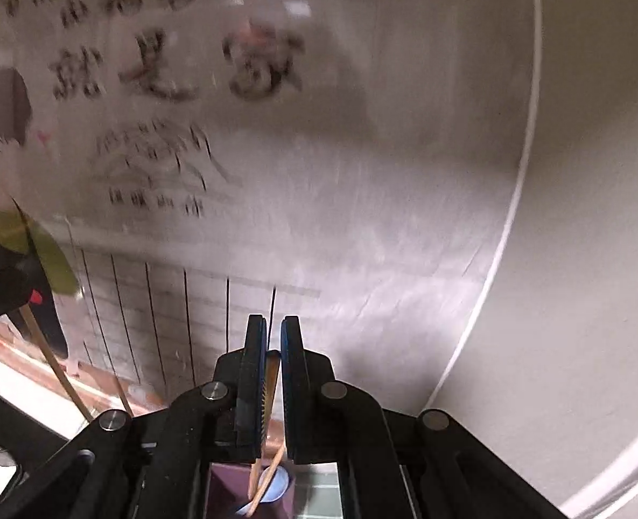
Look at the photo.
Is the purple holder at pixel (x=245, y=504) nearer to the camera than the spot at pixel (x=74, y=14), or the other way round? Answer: The spot at pixel (x=74, y=14)
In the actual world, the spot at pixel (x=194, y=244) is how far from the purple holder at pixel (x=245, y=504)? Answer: 0.305 metres
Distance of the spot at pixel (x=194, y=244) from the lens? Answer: 0.265 metres
